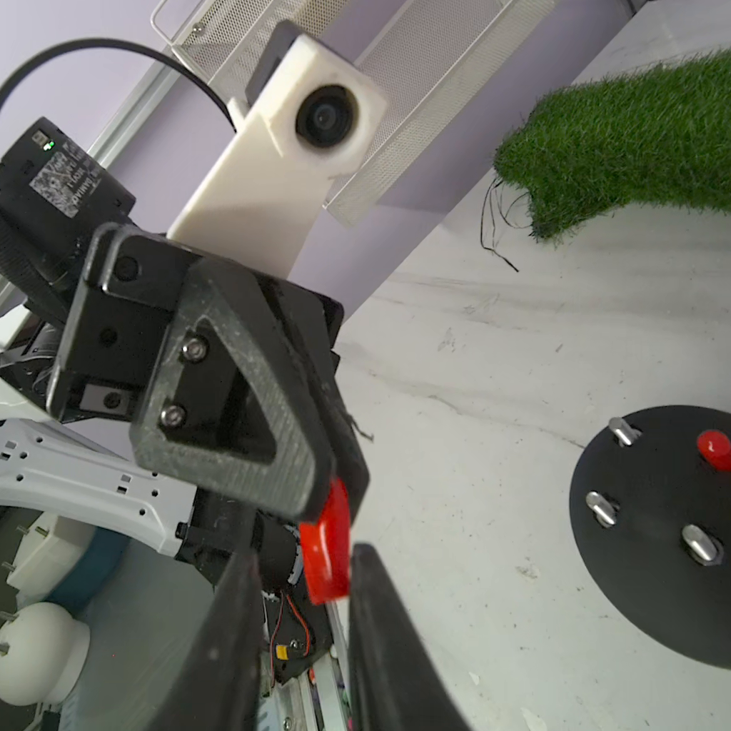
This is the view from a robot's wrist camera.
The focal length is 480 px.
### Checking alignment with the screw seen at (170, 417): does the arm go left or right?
Left

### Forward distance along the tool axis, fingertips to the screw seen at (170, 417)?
Roughly 57 millimetres

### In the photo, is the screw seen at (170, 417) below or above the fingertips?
Above

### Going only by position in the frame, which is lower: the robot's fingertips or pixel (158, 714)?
Pixel (158, 714)

